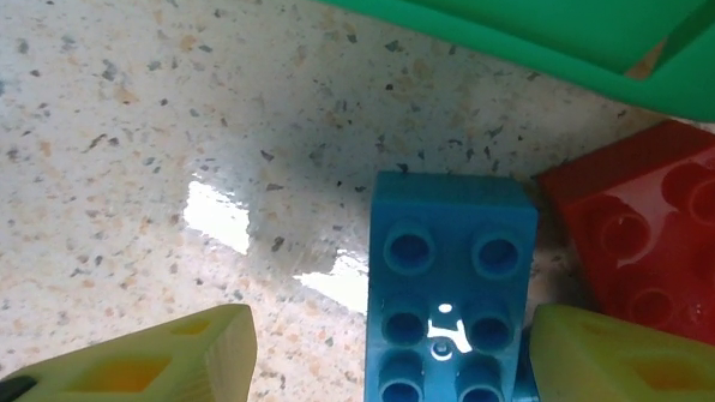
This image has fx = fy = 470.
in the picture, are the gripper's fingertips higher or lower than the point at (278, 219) lower
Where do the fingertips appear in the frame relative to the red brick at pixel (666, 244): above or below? below
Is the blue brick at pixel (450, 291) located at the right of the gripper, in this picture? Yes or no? yes
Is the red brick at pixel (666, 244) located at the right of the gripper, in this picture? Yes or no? yes
